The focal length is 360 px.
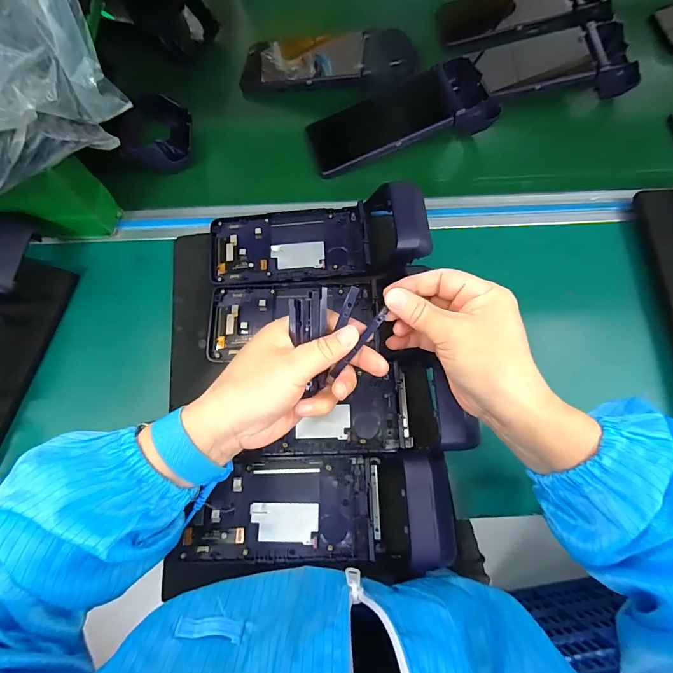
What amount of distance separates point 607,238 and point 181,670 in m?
0.539

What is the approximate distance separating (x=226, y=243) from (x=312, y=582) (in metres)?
0.320

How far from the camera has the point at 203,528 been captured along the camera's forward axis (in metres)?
0.302

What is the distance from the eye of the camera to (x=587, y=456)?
0.204 m

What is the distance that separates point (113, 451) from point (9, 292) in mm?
241

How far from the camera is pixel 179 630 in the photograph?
0.210 metres

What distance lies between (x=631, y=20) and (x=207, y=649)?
2.927 ft

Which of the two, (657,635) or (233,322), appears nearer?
(657,635)

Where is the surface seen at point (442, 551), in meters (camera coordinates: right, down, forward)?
(0.075, 0.153, 0.258)

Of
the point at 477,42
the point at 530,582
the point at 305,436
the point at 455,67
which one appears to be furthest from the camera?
the point at 530,582

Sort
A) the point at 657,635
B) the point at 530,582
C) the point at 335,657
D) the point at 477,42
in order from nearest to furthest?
the point at 335,657
the point at 657,635
the point at 477,42
the point at 530,582

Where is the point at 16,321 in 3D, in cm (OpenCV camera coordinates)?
(-30.2, -1.4, 34.2)

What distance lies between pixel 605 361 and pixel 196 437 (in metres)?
0.431

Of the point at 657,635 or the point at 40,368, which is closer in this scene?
the point at 657,635

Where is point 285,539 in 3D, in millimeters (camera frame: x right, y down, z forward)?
(-42, 168, 299)

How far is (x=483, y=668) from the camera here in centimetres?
20.1

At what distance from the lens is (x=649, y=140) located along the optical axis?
0.498m

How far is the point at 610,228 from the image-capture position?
0.416 m

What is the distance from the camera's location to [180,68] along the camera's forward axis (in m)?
0.481

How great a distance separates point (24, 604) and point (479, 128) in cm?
57.1

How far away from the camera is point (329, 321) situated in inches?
10.46

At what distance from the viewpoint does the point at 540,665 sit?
18.5 centimetres

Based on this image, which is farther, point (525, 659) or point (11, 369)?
point (11, 369)
